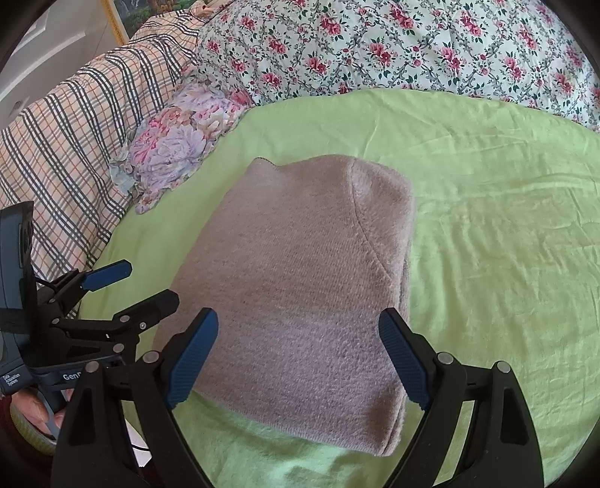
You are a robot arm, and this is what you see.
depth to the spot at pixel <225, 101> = 0.536 metres
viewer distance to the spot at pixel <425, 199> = 0.247 metres
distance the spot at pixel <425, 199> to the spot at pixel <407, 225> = 0.100 metres
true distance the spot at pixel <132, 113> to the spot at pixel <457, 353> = 0.808 metres
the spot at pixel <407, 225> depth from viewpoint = 0.181 metres
